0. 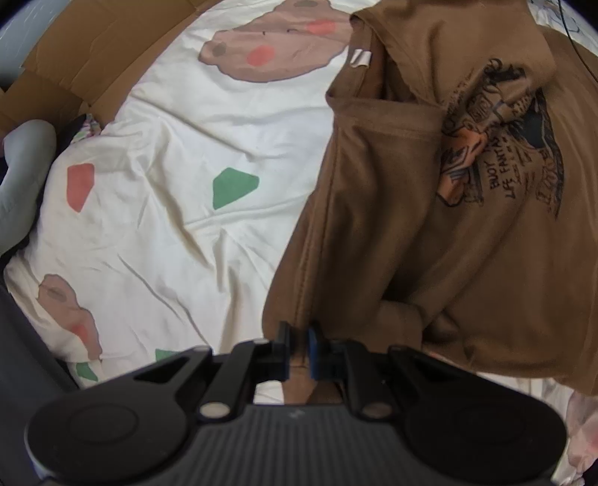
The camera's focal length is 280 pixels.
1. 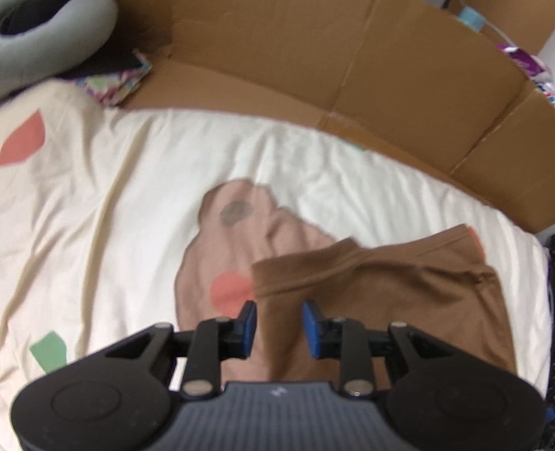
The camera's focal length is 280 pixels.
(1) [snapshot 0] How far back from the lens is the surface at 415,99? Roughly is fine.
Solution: It's roughly 0.21 meters from the lens.
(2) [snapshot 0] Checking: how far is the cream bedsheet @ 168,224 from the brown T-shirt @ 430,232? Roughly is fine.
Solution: Best guess: 0.26 meters.
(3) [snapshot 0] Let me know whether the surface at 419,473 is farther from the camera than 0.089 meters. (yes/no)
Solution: No
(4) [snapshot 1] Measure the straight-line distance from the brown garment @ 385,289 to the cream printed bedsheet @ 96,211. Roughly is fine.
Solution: Approximately 0.28 meters.
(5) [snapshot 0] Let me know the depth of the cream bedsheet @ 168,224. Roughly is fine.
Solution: 0.27 meters or so.
